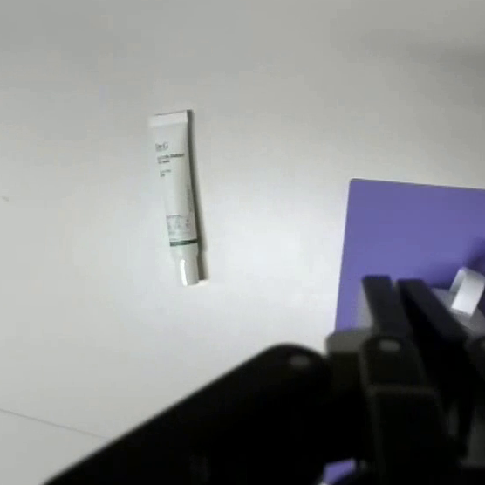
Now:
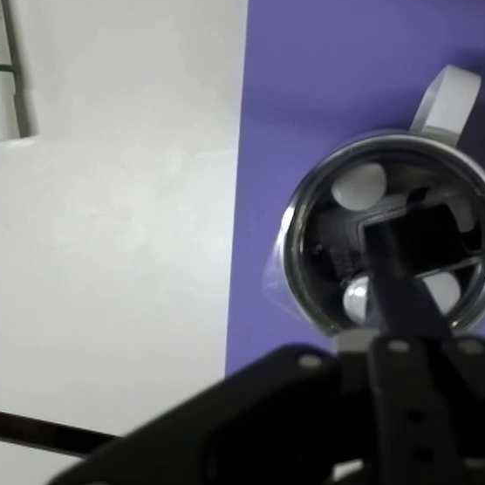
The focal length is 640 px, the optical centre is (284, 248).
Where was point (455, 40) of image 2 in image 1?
[480, 233]
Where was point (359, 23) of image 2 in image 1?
[419, 221]
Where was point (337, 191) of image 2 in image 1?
hidden
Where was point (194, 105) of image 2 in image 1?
[311, 265]
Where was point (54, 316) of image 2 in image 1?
hidden
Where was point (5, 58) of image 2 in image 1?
[193, 235]
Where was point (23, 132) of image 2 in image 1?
[200, 277]
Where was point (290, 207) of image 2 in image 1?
hidden
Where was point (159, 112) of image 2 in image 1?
[288, 269]
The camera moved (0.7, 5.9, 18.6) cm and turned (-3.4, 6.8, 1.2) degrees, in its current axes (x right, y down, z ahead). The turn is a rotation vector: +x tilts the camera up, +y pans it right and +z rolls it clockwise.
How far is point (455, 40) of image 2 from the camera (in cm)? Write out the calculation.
In image 1: (480, 233)
Lens distortion: small
Without the rotation = (480, 233) rotated by (3.4, -6.8, -1.2) degrees = (399, 193)
Parallax in y = 193 - 40 = 153 px
Pixels from centre = 193 - 248 = -55 px
Depth = (focal length * move down - pixels from centre * move ahead) / parallax = (640 * 5.9 - (-55) * 18.6) / 153 = (3776 - (-1023)) / 153 = 4799 / 153 = 31.4 cm
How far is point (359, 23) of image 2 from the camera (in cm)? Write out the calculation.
In image 1: (419, 221)
Lens distortion: small
Without the rotation = (419, 221) rotated by (3.4, -6.8, -1.2) degrees = (341, 182)
Parallax in y = 182 - 23 = 159 px
Pixels from centre = 182 - 248 = -66 px
Depth = (focal length * move down - pixels from centre * move ahead) / parallax = (640 * 5.9 - (-66) * 18.6) / 159 = (3776 - (-1227.6)) / 159 = 5003.6 / 159 = 31.5 cm
